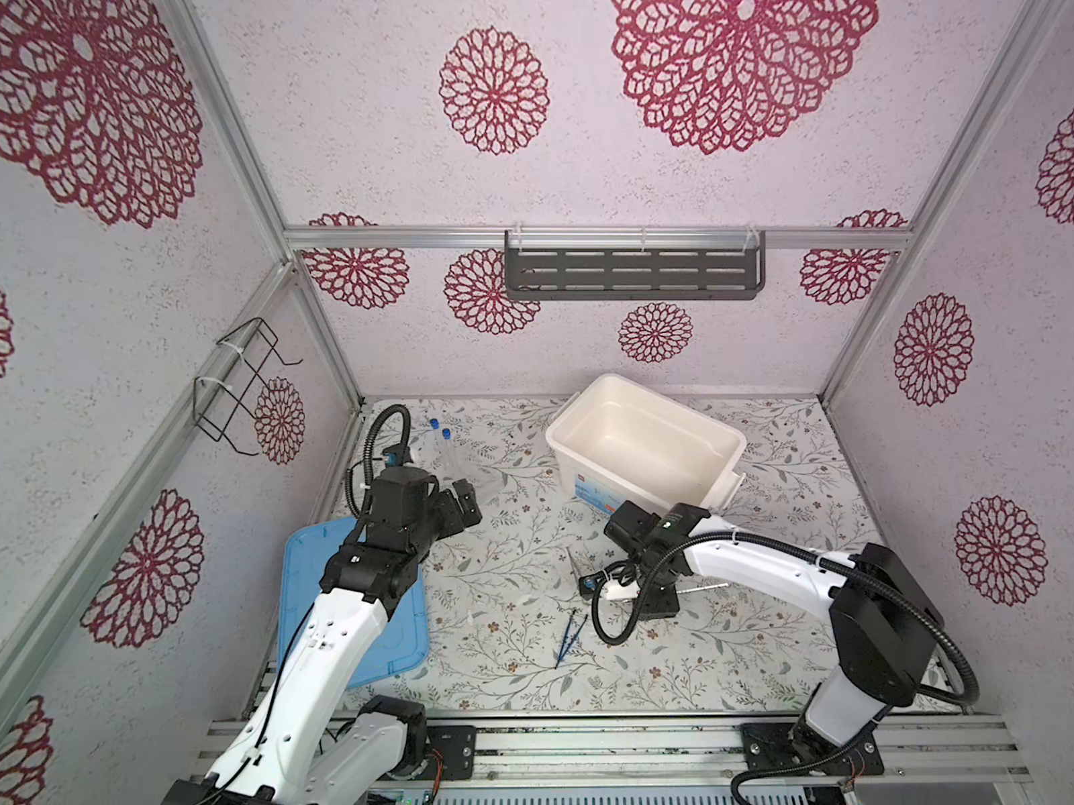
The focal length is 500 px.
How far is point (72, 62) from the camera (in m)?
0.561
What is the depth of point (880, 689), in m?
0.477
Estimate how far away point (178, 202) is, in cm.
71.6
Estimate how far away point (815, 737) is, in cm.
65.1
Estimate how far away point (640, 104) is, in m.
0.798
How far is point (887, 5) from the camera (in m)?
0.708
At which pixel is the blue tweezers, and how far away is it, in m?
(565, 645), 0.858 m
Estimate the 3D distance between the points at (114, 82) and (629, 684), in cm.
108.6
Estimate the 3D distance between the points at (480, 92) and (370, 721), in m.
0.922
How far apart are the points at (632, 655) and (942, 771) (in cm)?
48.3
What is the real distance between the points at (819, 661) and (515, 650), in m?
0.516
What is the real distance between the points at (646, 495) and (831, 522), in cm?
44.3
